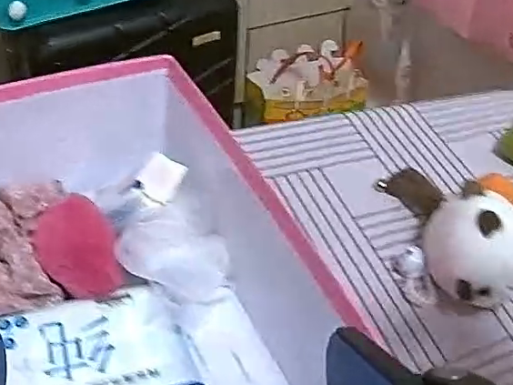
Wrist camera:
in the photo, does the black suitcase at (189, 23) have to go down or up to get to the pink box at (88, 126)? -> down
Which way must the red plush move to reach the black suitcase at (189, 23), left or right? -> right
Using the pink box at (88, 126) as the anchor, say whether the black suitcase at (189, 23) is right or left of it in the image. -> right
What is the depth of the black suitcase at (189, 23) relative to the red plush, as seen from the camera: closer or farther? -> farther
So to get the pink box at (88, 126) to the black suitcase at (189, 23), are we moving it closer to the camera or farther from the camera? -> farther
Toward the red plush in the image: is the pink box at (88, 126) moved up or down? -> down
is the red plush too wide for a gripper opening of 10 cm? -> nope
